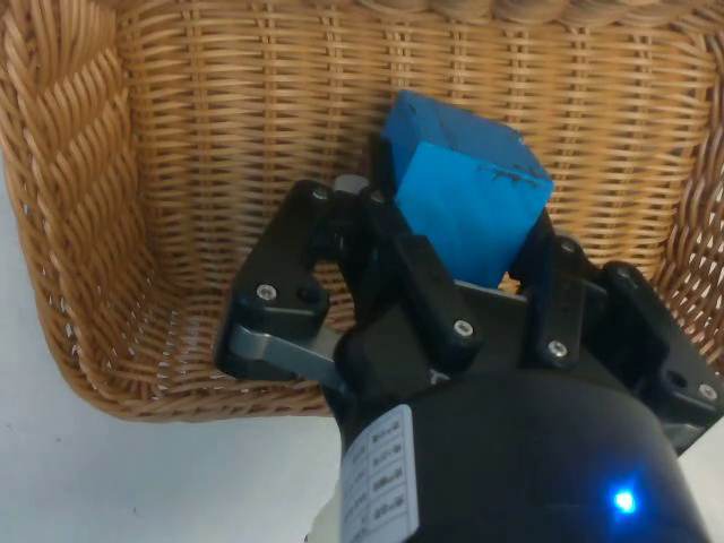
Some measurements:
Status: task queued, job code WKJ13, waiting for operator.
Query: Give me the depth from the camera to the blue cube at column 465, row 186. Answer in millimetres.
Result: 200 mm.
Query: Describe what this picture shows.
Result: A black robotic gripper is at a blue block inside a woven wicker basket that sits on a white surface.
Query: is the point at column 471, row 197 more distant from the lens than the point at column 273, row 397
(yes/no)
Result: No.
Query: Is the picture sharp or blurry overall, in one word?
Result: Blurry
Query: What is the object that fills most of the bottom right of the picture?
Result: A black robotic gripper
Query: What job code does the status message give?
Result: WKJ13
